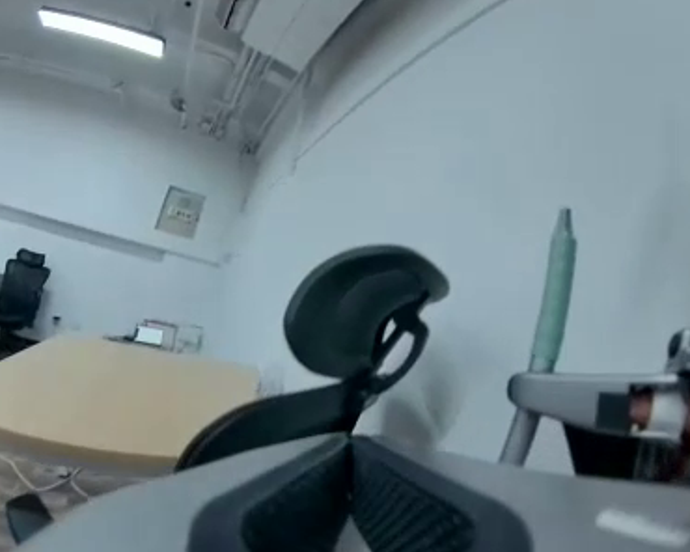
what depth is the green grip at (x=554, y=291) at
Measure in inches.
Roughly 7.0 in
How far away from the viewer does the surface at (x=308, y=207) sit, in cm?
Roughly 147.9 cm
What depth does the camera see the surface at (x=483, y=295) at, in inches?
Roughly 21.2 in
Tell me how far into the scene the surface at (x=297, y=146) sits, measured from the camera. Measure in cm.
Roughly 199.4 cm
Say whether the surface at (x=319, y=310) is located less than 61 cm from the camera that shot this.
Yes
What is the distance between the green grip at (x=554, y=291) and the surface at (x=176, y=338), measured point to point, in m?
Roughly 3.381 m
